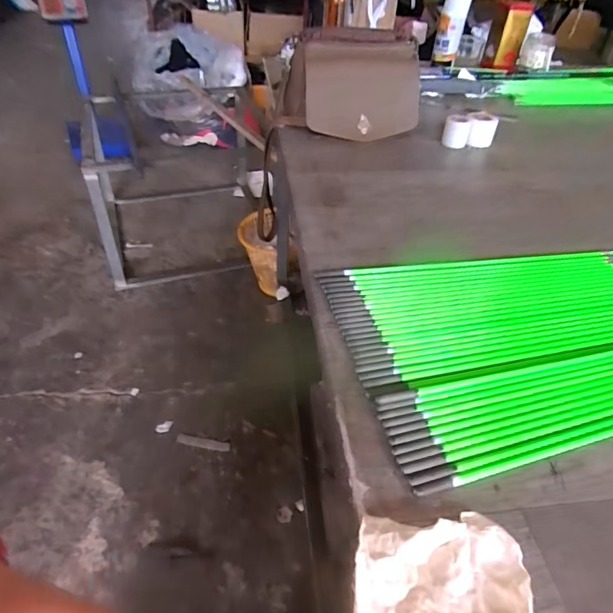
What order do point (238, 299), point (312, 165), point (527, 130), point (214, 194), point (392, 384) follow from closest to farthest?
1. point (392, 384)
2. point (312, 165)
3. point (527, 130)
4. point (238, 299)
5. point (214, 194)

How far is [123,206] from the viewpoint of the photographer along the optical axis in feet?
6.962

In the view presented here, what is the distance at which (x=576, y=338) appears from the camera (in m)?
0.527

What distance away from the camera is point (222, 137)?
7.936 ft

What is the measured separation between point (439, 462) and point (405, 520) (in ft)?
0.205

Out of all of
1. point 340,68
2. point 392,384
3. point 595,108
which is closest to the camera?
point 392,384

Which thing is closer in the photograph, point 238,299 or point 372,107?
point 372,107

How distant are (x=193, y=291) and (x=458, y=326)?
1.305 metres

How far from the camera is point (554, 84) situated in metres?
1.265

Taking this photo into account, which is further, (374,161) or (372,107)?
(372,107)

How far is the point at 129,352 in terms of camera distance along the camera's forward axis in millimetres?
1477

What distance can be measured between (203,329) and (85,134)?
88.3cm

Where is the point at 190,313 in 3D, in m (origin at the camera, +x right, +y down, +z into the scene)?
(-0.408, 0.023, 1.636)

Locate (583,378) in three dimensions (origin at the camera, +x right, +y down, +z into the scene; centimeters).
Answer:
(28.7, 7.5, 48.3)

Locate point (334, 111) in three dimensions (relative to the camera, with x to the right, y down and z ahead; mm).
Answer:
(64, -441, 1055)

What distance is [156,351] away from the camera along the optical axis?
4.856ft

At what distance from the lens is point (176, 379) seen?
143.9 centimetres

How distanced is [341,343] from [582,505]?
258mm

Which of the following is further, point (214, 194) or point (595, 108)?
point (214, 194)

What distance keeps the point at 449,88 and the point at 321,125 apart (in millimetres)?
378

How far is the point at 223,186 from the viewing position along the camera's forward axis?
2.288 metres

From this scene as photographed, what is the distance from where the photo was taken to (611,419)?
448mm

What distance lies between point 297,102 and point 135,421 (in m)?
0.939
